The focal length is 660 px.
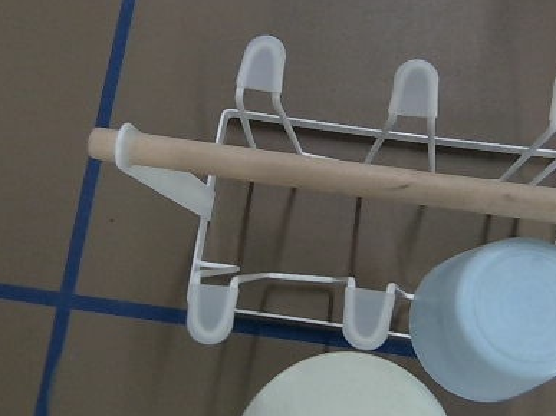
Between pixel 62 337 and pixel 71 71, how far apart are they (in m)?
0.18

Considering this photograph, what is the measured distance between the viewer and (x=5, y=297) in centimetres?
45.4

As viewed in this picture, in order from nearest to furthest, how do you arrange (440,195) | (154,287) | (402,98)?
(440,195), (402,98), (154,287)

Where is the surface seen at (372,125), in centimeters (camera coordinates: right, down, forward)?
(6.4, -5.6, 44.2)

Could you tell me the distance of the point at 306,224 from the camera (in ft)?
1.43

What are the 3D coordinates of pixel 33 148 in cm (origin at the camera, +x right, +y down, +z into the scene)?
(-16.9, -4.1, 46.9)

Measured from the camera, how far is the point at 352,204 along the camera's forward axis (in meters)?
0.43

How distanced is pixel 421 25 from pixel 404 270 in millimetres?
169

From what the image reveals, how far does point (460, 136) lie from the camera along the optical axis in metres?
0.43

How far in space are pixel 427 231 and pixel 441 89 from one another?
0.10 metres

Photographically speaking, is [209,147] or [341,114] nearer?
[209,147]

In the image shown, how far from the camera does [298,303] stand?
0.43 meters

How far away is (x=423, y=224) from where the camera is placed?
1.402 feet

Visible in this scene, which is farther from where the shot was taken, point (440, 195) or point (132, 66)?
point (132, 66)

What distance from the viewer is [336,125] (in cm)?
43.9

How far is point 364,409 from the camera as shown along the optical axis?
0.511ft

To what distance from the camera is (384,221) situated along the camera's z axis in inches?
16.95

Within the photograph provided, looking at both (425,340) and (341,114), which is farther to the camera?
(341,114)

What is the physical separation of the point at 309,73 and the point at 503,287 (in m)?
0.24

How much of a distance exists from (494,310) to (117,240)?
0.27 m

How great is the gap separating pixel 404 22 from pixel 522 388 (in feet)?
0.90

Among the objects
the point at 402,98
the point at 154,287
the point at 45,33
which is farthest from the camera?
the point at 45,33

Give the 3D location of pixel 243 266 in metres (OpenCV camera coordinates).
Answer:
(-0.022, 0.038, 0.437)
